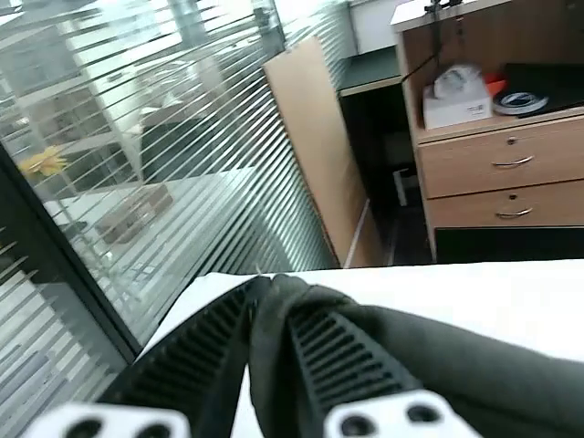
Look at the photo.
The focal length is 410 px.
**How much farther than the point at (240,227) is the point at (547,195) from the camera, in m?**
Just about 0.2 m.

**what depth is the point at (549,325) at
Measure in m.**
It's about 0.5 m away.

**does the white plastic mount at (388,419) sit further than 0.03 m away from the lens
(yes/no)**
yes

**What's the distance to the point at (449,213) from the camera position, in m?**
Its depth is about 1.4 m.

